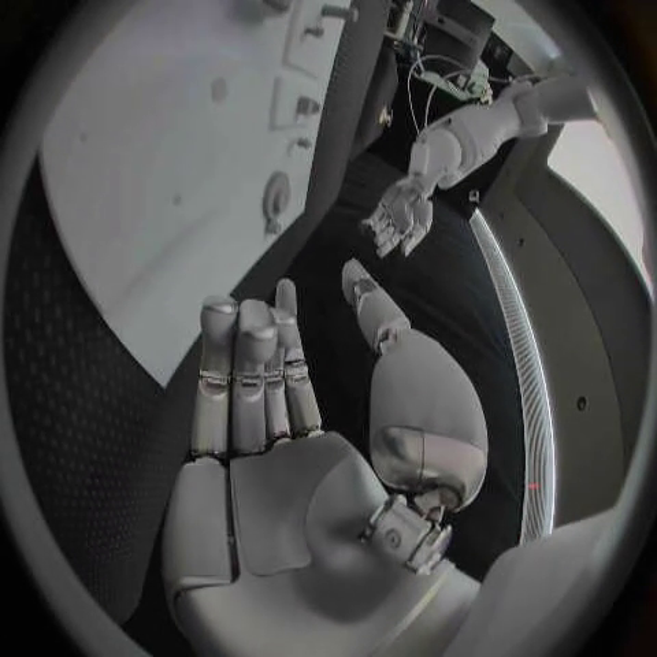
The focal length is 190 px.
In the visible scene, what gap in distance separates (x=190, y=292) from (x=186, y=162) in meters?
0.108

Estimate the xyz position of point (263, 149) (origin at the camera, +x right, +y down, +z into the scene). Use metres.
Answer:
(-0.074, -0.174, 0.177)

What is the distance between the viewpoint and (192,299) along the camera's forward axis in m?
0.171

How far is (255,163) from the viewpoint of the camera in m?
0.176

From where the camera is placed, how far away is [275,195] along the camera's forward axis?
0.243 metres

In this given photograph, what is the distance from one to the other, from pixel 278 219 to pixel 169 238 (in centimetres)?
21.4

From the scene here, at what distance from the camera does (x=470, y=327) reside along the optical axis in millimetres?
1150

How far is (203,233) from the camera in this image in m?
0.150

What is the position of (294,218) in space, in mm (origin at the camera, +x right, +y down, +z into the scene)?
(-64, -190, 369)

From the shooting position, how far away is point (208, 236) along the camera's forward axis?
0.520 ft

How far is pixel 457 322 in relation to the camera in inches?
44.01

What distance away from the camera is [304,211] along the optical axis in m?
0.406

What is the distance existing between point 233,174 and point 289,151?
12.7 cm

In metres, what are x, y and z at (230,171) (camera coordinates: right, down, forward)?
(-0.095, -0.127, 0.147)

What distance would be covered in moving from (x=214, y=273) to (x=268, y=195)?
0.120 m

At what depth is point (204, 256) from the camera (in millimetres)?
165
